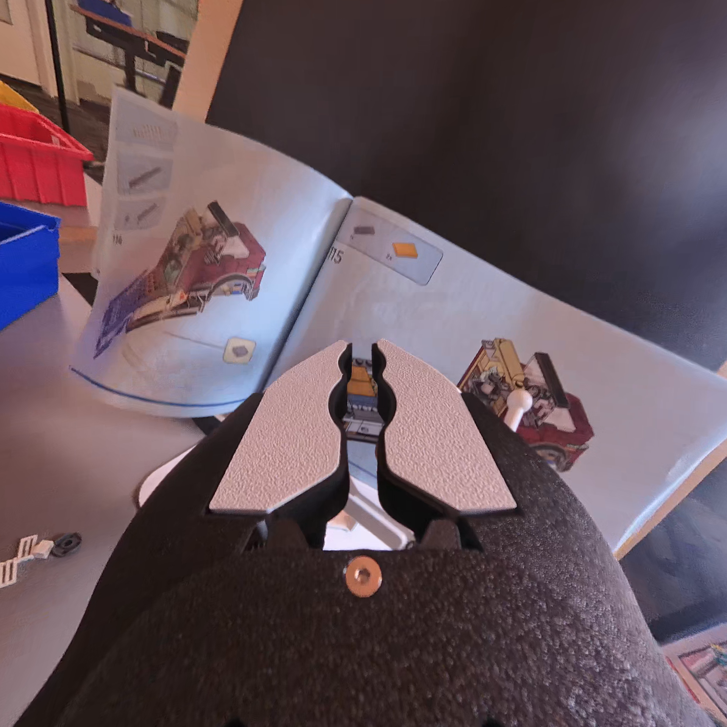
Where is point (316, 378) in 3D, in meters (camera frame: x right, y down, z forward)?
(-0.016, 0.005, 0.102)

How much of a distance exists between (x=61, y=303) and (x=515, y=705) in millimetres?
595

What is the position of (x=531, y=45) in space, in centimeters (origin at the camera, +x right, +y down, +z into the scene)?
(6.9, -13.1, 12.5)

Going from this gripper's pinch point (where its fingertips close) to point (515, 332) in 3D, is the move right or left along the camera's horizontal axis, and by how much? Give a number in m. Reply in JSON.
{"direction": "right", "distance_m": 0.069}

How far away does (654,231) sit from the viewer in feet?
0.395

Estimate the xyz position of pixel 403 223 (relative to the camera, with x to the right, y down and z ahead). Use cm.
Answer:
(1.9, -6.5, 14.1)

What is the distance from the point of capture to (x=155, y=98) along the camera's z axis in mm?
3344

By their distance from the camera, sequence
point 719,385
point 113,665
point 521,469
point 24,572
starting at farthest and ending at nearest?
point 24,572 > point 719,385 > point 521,469 > point 113,665

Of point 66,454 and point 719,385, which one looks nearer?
point 719,385

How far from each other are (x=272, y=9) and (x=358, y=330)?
0.583ft

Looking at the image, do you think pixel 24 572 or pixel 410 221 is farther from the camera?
pixel 24 572

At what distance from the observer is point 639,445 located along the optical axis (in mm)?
128

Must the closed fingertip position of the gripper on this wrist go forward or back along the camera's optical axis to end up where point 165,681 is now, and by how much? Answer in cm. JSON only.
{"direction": "back", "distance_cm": 10.5}

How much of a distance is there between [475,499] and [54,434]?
15.11 inches

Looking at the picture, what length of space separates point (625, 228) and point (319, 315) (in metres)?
0.137

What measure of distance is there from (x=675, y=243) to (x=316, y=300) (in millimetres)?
152

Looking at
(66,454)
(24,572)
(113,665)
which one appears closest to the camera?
(113,665)

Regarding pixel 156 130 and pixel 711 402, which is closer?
pixel 711 402

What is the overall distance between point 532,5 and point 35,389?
0.479m

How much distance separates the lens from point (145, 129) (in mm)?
188

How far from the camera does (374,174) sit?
151 millimetres

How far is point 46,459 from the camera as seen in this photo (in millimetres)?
266

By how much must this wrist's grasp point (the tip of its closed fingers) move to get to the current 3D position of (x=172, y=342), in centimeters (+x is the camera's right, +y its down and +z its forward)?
(-9.2, -0.2, 0.3)

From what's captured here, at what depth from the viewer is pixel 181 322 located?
14.9cm

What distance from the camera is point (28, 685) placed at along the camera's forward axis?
0.174 meters

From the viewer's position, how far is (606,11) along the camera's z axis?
0.383ft

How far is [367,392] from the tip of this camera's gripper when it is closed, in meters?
0.027
